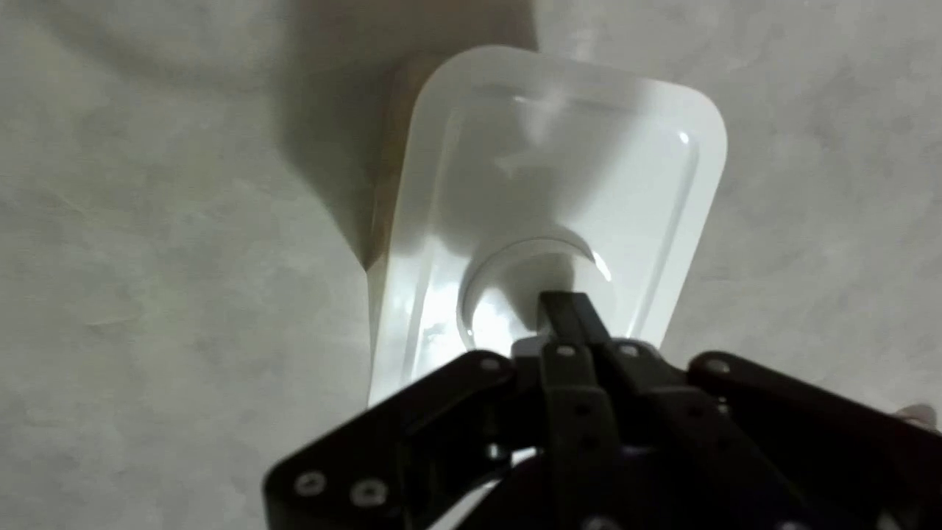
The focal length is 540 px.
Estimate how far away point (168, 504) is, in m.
0.39
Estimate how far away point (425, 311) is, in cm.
18.2
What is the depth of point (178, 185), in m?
0.30
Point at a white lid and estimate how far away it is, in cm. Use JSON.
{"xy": [567, 152], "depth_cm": 17.0}
